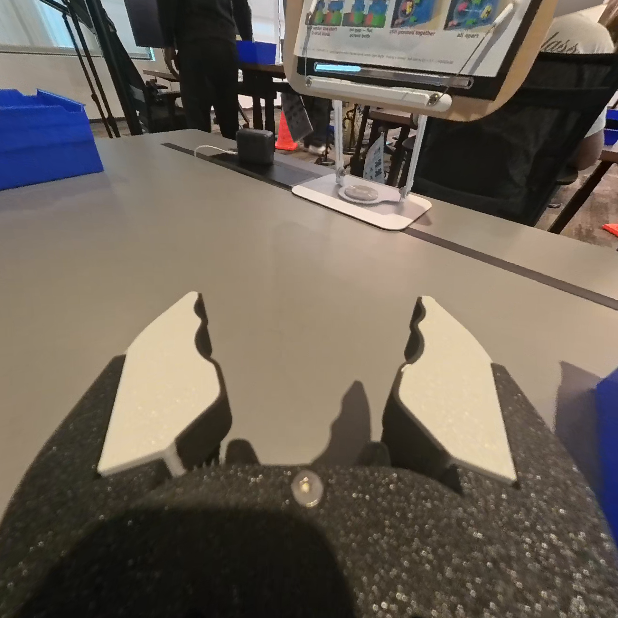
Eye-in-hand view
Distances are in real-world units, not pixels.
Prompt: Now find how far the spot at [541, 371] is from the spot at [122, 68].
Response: about 159.5 cm

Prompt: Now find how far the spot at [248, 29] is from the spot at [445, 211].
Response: about 227.5 cm

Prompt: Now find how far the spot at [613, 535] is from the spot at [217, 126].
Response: about 337.0 cm

